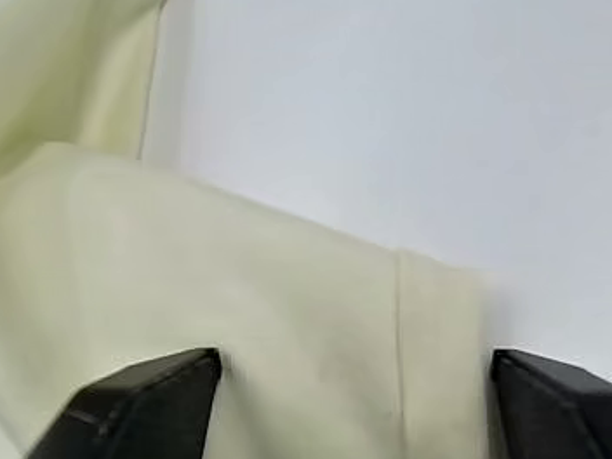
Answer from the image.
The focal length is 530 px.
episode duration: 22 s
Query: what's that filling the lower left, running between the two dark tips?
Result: pale cream fabric
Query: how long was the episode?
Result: 22 s
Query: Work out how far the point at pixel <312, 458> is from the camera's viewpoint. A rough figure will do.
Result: 0.09 m or so.
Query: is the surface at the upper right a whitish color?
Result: yes, whitish
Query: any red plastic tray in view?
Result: no
